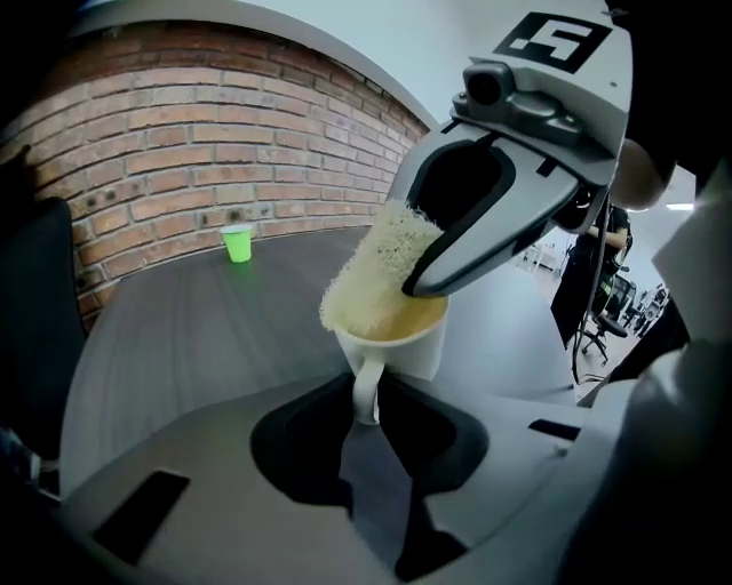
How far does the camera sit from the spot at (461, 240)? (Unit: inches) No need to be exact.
3
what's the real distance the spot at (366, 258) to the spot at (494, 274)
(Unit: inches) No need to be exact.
24
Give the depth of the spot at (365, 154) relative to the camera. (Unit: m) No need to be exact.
0.75
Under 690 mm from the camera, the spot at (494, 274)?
yes
